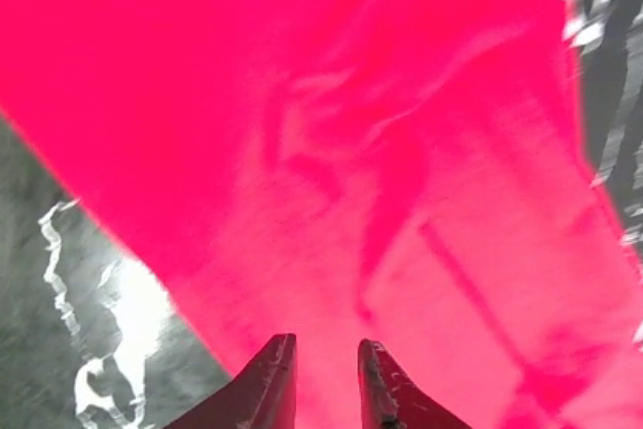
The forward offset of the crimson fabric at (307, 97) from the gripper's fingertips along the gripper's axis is 10.4 cm.
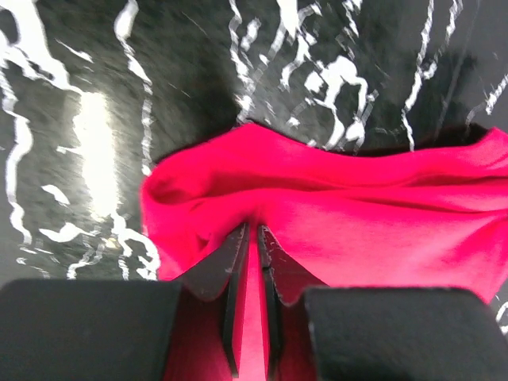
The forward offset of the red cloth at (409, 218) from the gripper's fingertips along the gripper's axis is 1.7 cm.
